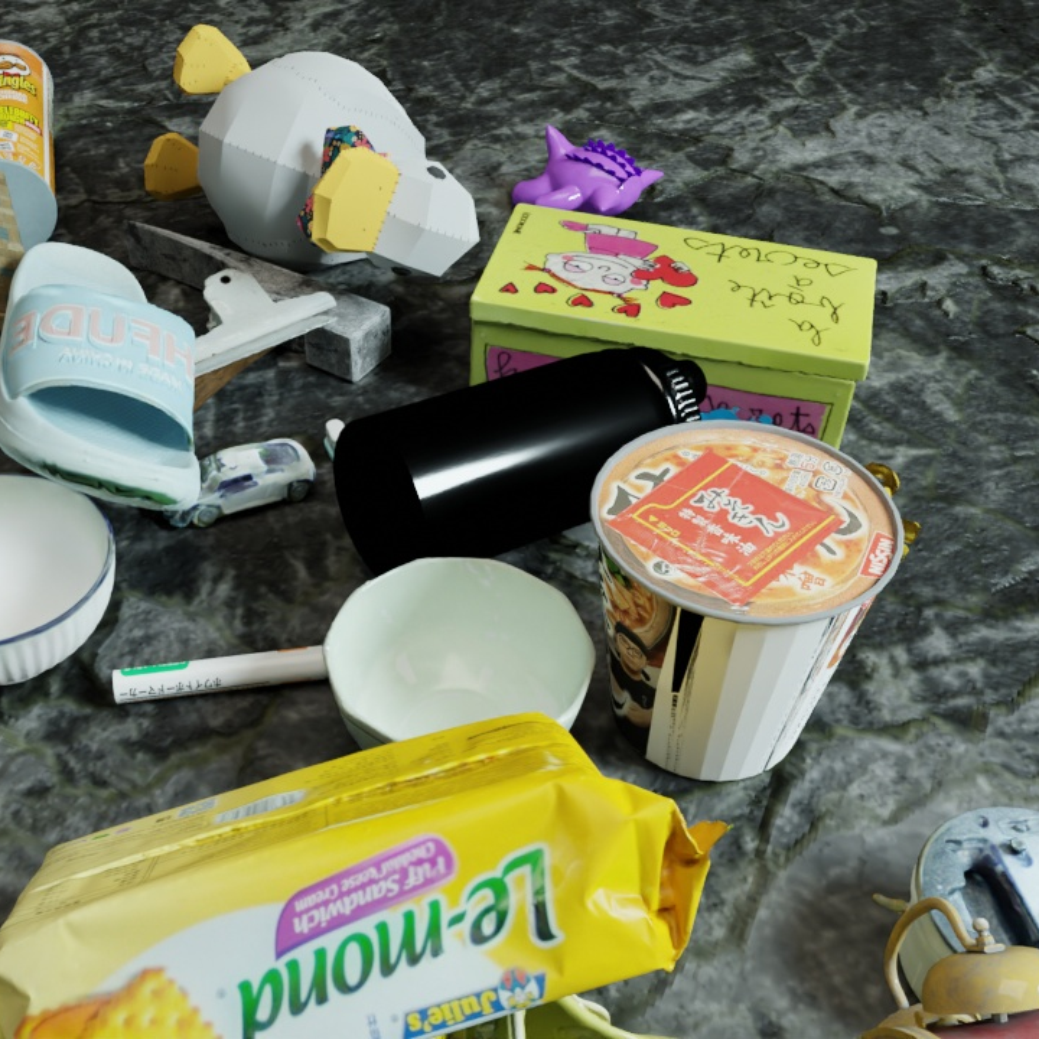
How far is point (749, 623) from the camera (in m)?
0.515
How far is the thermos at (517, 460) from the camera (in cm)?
68.6
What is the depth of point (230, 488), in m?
0.718
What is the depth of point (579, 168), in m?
0.922
